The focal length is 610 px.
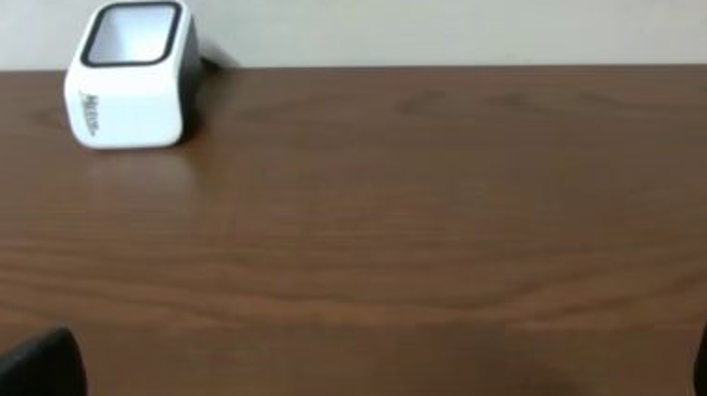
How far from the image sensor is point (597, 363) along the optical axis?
29.6 cm

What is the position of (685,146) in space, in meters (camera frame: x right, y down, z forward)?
(0.258, -0.040, 0.457)

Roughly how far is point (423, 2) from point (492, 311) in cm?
33.4

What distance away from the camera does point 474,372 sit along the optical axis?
29.6 centimetres

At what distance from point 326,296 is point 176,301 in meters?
0.08

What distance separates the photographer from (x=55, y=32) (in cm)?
60.6

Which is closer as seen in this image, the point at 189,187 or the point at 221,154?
the point at 189,187

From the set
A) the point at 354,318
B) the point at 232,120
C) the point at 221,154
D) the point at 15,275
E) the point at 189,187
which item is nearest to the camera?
the point at 354,318

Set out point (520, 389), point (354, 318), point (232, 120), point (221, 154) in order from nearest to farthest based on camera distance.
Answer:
point (520, 389) → point (354, 318) → point (221, 154) → point (232, 120)

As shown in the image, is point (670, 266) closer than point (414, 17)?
Yes

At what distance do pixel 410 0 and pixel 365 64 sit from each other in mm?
78

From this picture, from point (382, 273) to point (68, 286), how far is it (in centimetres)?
18.5

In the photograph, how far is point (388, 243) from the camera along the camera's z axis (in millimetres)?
381

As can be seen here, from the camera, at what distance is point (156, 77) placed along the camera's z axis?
17.99 inches

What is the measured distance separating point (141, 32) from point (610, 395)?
429 mm

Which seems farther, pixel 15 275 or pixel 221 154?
pixel 221 154

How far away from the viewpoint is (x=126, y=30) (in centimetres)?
49.8

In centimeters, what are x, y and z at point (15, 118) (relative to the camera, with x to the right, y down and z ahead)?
(-30.4, -7.2, 55.5)

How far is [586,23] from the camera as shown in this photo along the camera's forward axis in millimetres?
554

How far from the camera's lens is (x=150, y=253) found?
388mm

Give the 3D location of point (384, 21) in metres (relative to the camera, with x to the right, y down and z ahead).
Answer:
(0.030, -0.169, 0.571)

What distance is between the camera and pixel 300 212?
41.4 cm

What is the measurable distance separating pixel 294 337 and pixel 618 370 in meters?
0.16
